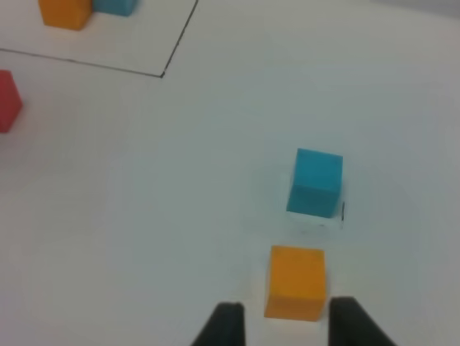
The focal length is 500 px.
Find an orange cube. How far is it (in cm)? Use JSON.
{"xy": [296, 283], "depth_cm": 35.0}
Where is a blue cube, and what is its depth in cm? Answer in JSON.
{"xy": [315, 184], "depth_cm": 41.0}
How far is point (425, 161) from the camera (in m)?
0.501
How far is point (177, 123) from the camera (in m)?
0.492
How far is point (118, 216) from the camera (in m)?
0.416
